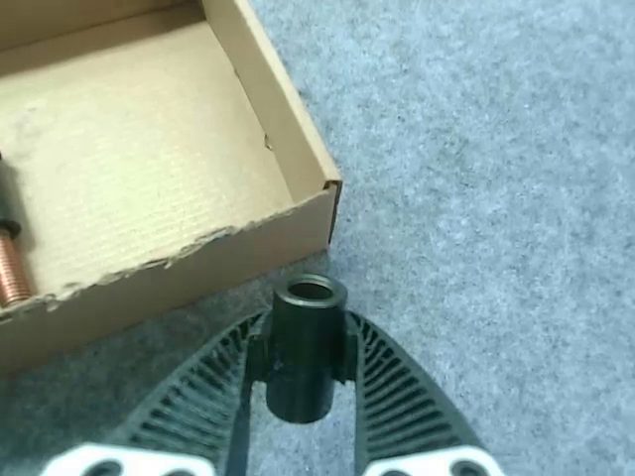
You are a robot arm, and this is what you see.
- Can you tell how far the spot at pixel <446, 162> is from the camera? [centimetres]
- about 19.7 centimetres
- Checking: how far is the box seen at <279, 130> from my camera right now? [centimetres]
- about 16.6 centimetres
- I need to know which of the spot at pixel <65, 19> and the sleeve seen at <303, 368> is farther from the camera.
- the spot at pixel <65, 19>
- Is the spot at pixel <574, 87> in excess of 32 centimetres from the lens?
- no
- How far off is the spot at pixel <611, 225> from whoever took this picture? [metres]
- about 0.188 metres
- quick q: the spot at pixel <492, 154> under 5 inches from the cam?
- no
